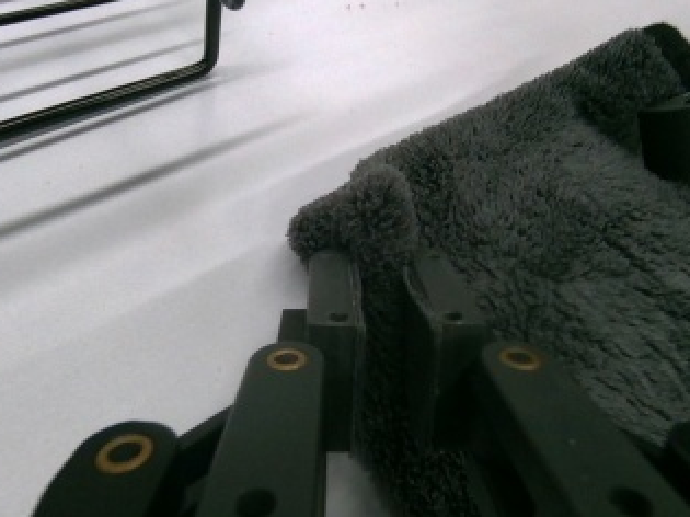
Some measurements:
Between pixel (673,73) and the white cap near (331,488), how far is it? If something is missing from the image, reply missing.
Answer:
missing
